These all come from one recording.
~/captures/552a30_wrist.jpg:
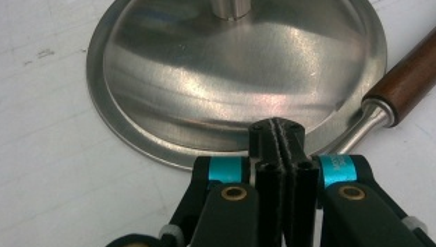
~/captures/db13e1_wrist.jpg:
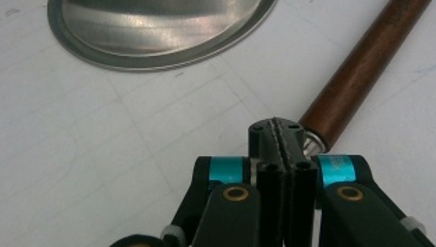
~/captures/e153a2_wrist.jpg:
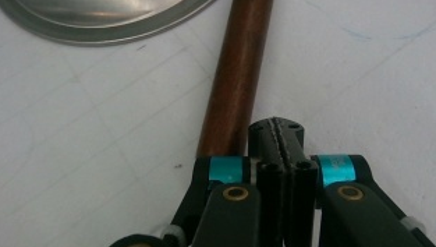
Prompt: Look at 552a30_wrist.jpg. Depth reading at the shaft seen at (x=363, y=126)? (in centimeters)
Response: 11.5 centimetres.

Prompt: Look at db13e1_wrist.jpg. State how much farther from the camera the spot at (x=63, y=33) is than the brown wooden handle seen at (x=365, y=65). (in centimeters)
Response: 5.2 centimetres.

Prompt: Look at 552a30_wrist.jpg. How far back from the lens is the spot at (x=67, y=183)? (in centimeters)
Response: 12.6 centimetres.

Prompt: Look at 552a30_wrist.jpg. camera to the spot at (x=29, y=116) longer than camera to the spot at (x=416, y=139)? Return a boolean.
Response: True

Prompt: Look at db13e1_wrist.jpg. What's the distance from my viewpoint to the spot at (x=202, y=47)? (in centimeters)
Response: 16.3 centimetres.

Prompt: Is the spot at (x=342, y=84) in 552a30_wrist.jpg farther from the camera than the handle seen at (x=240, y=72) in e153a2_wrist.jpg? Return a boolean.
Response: True

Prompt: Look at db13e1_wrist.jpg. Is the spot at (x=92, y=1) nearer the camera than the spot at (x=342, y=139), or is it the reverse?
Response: The spot at (x=342, y=139).

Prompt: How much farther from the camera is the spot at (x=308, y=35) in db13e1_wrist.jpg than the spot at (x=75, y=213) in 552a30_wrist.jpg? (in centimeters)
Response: 4.2 centimetres.

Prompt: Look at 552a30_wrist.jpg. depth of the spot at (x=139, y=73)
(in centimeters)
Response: 14.1 centimetres.

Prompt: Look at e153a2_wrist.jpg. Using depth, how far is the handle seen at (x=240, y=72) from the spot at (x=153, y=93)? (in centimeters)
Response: 4.8 centimetres.

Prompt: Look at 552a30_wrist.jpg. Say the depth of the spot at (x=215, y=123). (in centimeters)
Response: 12.7 centimetres.

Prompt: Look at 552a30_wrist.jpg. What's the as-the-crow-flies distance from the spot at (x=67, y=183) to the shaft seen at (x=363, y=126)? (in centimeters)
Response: 12.0 centimetres.

